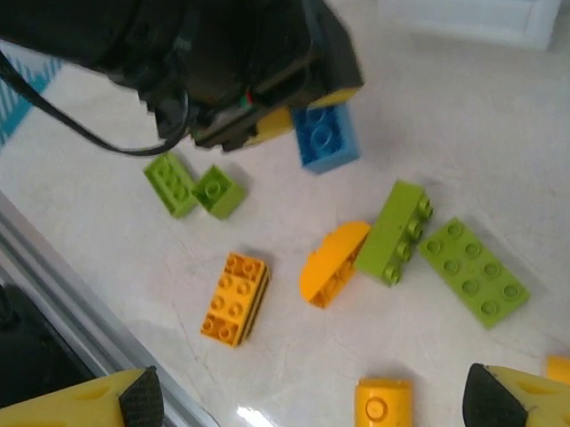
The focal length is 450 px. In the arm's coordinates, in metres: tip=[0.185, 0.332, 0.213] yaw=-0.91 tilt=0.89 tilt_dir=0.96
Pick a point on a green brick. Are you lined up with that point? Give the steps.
Green brick: pixel (488, 289)
Where the gripper would land if lowered straight down: (429, 395)
Offset right in the picture ~ 0.042 m
Offset up in the picture ~ 0.056 m
Picture right, in the arm's axes = (cos(yaw), sin(yaw)) = (cos(-0.91), sin(-0.91)) = (0.614, -0.790)
Picture up, in the arm's axes = (-sin(yaw), cos(yaw)) = (0.790, 0.614)
Move = offset right * picture right + offset up * picture up = 0.042 * (0.614, -0.790) + 0.056 * (0.790, 0.614) = (0.070, 0.001) m
Target = tip + move = (0.185, 0.332) + (0.070, 0.001) = (0.255, 0.333) m
Length of the move = sqrt(0.070**2 + 0.001**2) = 0.070 m
Lined up (within 0.02 m)? 0.070 >= 0.02, so no
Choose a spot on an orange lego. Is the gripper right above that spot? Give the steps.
Orange lego: pixel (328, 269)
Where the gripper would land if lowered straight down: (429, 395)
Offset right in the picture ~ -0.051 m
Offset up in the picture ~ 0.076 m
Picture right, in the arm's axes = (cos(yaw), sin(yaw)) = (cos(-0.91), sin(-0.91)) = (0.614, -0.790)
Picture up, in the arm's axes = (-sin(yaw), cos(yaw)) = (0.790, 0.614)
Move = offset right * picture right + offset up * picture up = -0.051 * (0.614, -0.790) + 0.076 * (0.790, 0.614) = (0.029, 0.087) m
Target = tip + move = (0.185, 0.332) + (0.029, 0.087) = (0.214, 0.419) m
Length of the move = sqrt(0.029**2 + 0.087**2) = 0.092 m
Lined up (within 0.02 m)? 0.092 >= 0.02, so no
